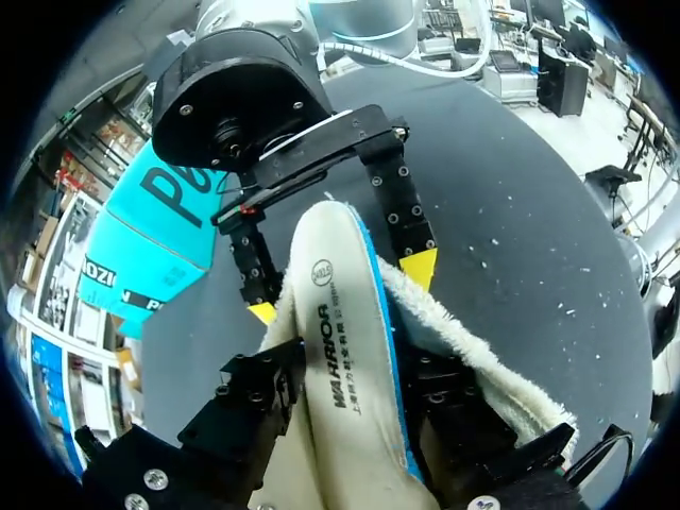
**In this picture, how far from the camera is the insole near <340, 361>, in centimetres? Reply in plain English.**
The insole near <340, 361> sits 9.6 cm from the camera.

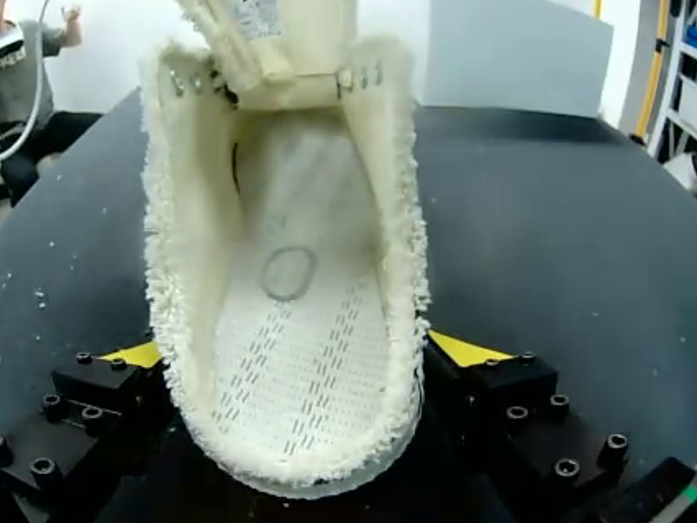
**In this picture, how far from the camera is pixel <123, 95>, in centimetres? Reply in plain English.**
Pixel <123, 95> sits 126.9 cm from the camera.

